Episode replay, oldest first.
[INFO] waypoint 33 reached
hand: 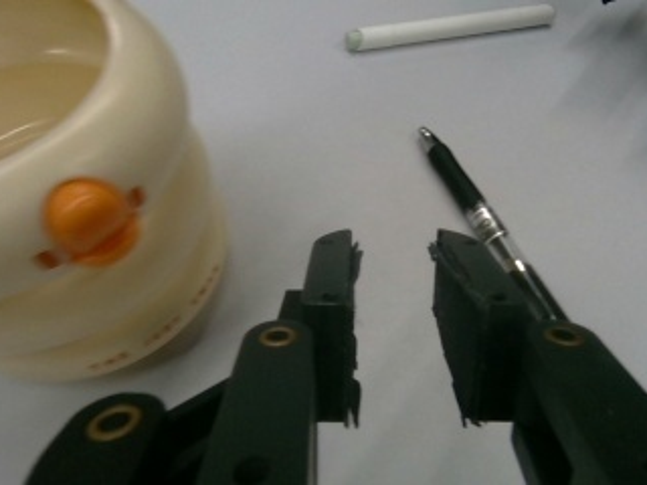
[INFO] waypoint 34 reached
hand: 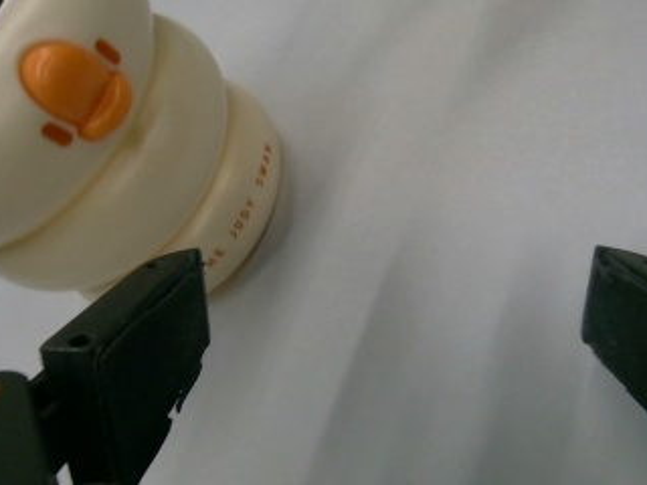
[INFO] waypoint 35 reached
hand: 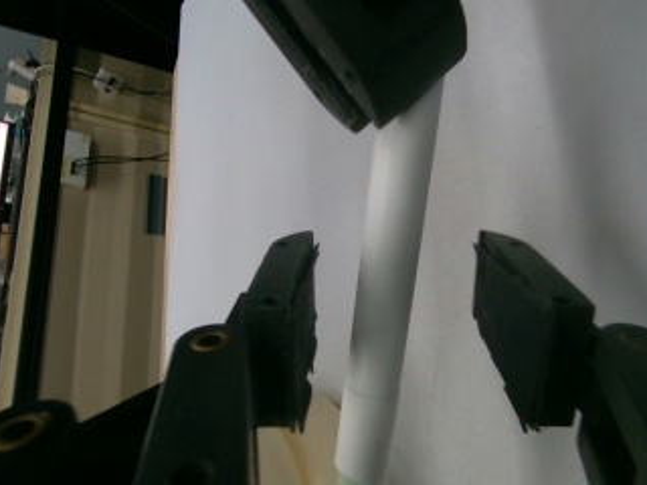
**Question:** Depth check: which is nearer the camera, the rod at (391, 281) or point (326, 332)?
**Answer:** The rod at (391, 281).

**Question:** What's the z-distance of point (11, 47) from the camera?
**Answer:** Roughly 2.099 m.

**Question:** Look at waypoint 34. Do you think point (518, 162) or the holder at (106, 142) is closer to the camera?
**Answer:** The holder at (106, 142).

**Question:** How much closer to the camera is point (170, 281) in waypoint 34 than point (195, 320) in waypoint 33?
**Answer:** 0.097 m.

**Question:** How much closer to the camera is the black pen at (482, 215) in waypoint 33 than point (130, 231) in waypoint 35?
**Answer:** 1.261 m.

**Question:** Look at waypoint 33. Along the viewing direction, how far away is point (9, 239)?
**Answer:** Roughly 0.091 m.

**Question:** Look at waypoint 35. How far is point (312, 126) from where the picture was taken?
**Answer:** Roughly 0.249 m.

